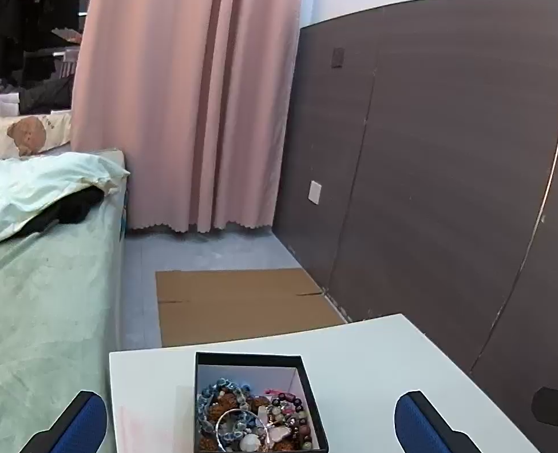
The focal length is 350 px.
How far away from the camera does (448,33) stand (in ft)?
2.700

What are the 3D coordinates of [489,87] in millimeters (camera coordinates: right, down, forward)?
(523, -372, 723)

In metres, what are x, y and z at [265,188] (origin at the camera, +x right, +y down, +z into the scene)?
(-0.066, -0.199, 1.835)

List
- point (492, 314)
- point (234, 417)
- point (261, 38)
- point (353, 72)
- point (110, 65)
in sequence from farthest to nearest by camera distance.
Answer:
1. point (261, 38)
2. point (110, 65)
3. point (353, 72)
4. point (492, 314)
5. point (234, 417)

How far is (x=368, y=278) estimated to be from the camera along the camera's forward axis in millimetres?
1180

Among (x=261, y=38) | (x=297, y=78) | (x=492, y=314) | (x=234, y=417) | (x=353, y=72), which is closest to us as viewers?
(x=234, y=417)

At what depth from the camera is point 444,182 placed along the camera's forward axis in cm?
88.1

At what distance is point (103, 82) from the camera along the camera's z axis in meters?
1.398

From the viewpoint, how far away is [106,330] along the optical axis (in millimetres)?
424

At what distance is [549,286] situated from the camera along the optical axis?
1.873ft

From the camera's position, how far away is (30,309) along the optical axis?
394 millimetres

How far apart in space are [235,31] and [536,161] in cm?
137.0

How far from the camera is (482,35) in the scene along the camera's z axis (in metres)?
0.715

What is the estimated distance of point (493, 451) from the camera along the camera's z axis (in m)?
0.283

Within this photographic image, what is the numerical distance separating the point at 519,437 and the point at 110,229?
33.13 inches

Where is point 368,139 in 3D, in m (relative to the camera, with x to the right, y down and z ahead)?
(0.318, -0.316, 1.203)

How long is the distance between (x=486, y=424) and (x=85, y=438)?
432 millimetres

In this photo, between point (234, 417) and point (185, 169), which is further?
point (185, 169)

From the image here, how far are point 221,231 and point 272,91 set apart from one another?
805 millimetres

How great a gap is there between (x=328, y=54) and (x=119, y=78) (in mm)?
935

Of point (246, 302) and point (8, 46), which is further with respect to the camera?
point (8, 46)

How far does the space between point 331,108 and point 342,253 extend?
0.616m

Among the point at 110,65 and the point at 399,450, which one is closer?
the point at 399,450
